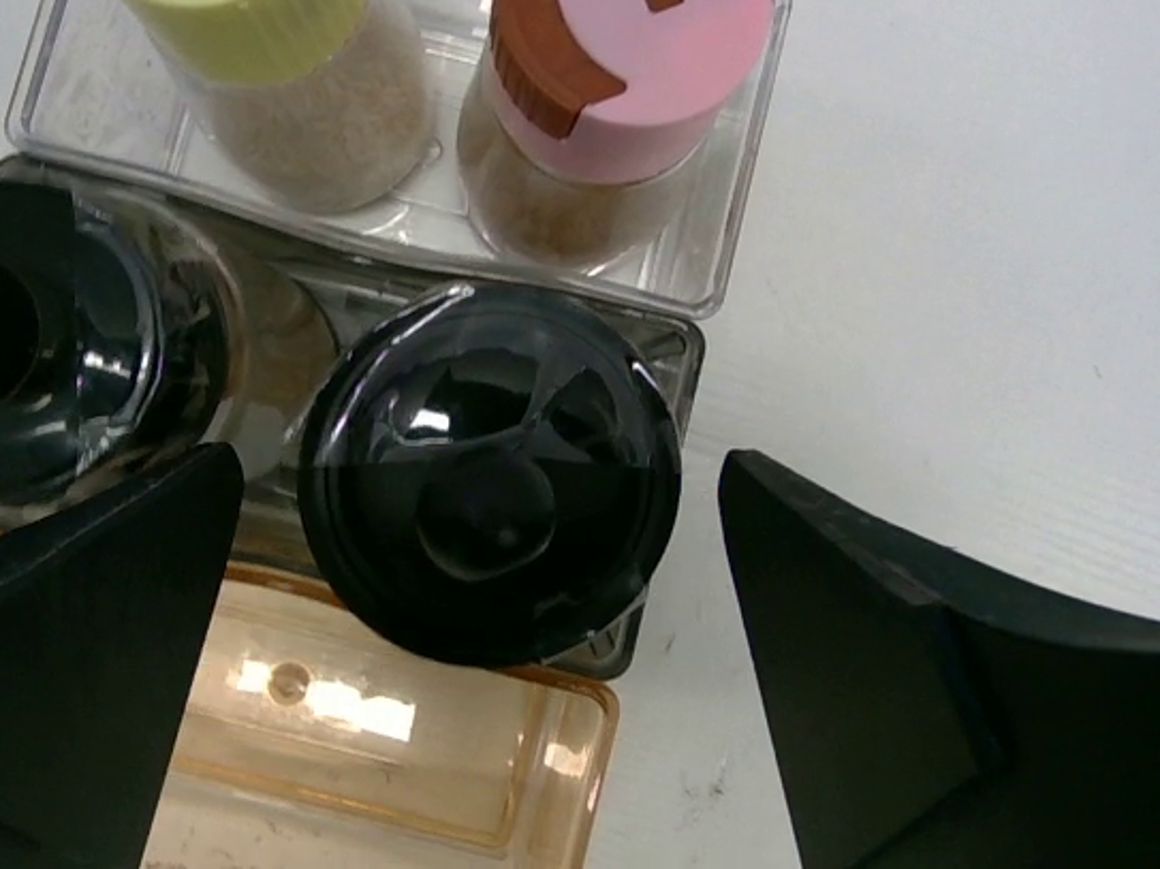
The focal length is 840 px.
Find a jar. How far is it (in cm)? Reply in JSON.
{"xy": [631, 20], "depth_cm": 13.7}
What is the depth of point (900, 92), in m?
0.251
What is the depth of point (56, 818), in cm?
9.2
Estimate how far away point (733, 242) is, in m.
0.248
